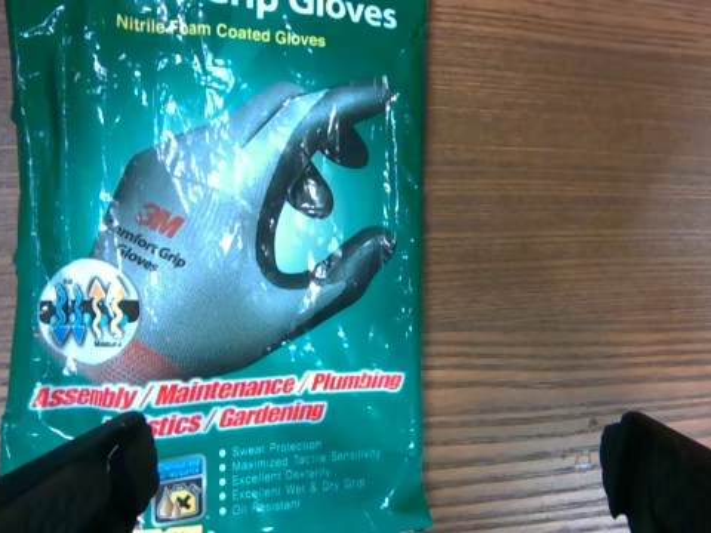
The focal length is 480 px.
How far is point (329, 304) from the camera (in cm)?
16.3
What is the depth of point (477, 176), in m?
0.193
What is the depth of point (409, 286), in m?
0.174
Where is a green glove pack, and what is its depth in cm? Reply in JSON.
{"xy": [218, 116], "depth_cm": 15.3}
